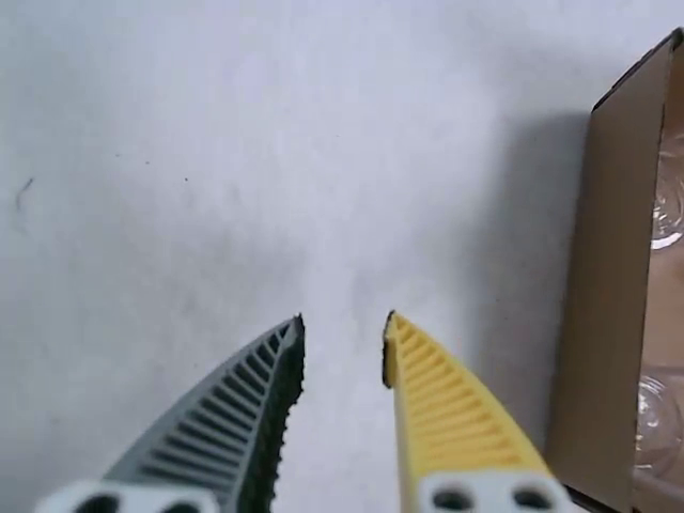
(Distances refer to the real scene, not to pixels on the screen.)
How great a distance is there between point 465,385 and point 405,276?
81 mm

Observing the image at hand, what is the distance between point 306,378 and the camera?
172mm

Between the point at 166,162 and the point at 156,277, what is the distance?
0.045 metres

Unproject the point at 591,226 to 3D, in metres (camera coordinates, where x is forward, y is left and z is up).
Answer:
(0.173, -0.089, 0.011)

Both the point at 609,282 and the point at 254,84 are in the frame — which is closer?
the point at 609,282

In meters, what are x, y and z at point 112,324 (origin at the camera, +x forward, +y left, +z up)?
(0.174, 0.082, -0.024)

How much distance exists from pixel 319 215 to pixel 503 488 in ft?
0.410

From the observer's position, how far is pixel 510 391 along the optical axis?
174mm

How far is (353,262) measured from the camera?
182 millimetres

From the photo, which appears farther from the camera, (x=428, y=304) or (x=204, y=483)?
(x=428, y=304)

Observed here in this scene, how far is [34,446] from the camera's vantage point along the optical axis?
0.537ft

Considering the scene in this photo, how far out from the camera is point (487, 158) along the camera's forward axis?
0.192 m

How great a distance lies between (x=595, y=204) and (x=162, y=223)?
158 mm

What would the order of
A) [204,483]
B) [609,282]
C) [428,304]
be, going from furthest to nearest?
[428,304], [609,282], [204,483]

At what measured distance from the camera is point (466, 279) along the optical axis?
0.182 meters

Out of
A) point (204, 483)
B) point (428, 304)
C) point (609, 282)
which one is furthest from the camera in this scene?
point (428, 304)

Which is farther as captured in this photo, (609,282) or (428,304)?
(428,304)

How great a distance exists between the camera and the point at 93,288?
17.6 centimetres

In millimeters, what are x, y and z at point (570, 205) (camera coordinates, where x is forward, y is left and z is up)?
(189, -89, 20)

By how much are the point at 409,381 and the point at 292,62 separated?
0.146 meters

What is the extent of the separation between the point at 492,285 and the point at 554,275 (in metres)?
0.024

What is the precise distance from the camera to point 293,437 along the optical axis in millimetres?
168

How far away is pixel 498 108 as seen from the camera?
19.7 cm
